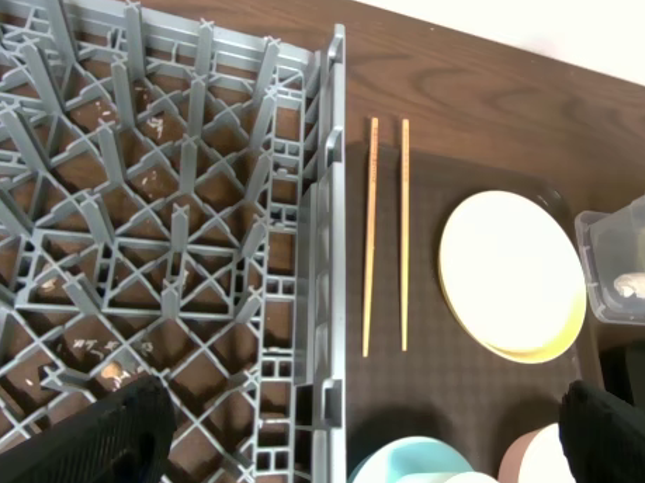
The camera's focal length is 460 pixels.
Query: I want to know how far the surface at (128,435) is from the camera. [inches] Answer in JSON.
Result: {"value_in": 3.4}
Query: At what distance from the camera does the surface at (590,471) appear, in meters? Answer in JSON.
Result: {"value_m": 0.081}
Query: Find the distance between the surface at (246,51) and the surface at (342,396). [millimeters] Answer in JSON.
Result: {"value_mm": 331}
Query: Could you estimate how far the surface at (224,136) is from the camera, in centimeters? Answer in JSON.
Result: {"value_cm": 42.3}
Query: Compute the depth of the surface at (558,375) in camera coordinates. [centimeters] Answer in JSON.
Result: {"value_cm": 45.4}
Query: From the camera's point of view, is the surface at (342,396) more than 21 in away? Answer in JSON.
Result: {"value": false}
